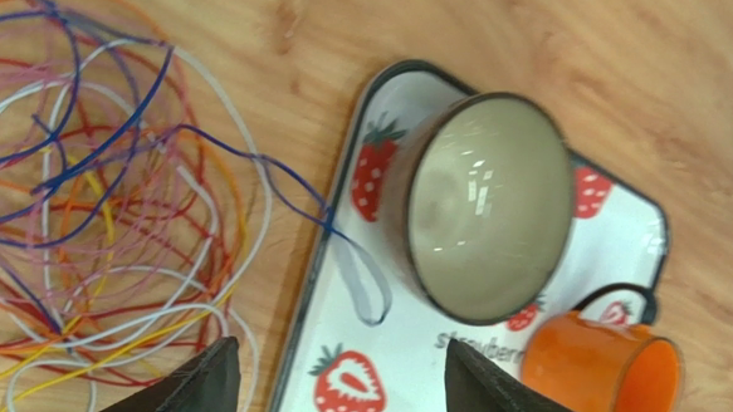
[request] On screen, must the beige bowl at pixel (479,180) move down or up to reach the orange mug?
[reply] Down
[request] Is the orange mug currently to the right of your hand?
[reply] Yep
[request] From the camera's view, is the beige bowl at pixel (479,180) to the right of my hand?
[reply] Yep
